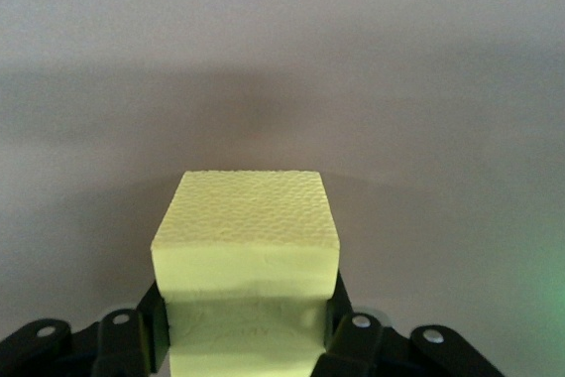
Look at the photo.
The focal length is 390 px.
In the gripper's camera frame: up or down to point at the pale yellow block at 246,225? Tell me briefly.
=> Up in the wrist-cam view.
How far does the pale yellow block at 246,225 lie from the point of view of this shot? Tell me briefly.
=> Approximately 12.5 cm.
